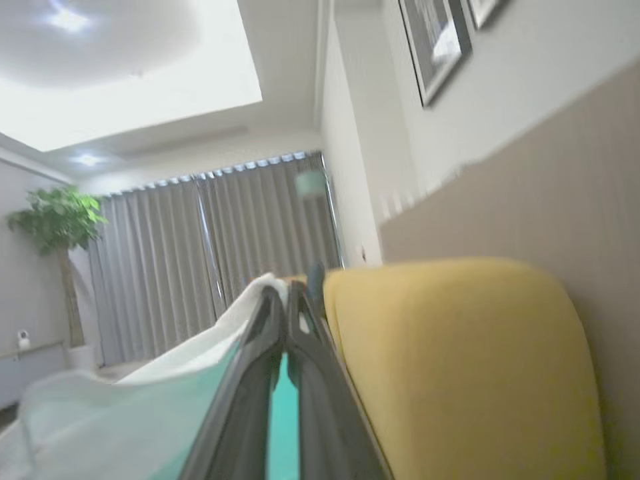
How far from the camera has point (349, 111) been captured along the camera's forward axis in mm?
2077

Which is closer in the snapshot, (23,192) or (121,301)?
(23,192)

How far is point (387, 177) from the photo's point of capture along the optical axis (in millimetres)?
1927

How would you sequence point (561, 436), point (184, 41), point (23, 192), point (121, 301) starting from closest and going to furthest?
point (561, 436)
point (184, 41)
point (23, 192)
point (121, 301)

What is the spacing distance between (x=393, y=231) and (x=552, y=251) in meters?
0.98

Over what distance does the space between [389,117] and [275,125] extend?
6.521ft

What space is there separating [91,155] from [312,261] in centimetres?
274.6

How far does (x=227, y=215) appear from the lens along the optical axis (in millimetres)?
3807

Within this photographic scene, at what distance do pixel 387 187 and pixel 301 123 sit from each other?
2.13 m

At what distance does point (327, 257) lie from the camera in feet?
12.36

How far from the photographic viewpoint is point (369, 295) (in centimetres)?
75.8

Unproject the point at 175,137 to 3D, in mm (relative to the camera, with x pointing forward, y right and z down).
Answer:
(3469, -1550, -1110)

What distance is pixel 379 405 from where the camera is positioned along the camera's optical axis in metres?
0.63

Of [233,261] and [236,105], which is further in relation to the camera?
[233,261]

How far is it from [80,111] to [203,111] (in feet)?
3.52

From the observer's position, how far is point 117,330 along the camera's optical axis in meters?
3.61

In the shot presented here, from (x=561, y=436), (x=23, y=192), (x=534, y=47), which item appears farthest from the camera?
(x=23, y=192)

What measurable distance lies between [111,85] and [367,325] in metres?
2.95

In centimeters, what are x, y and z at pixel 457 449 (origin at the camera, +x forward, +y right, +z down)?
(47.6, 20.2, 30.6)

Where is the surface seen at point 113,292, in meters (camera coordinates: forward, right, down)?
(3.665, -2.481, 0.622)

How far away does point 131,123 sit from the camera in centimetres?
310.5

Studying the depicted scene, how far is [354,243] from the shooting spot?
271.3cm
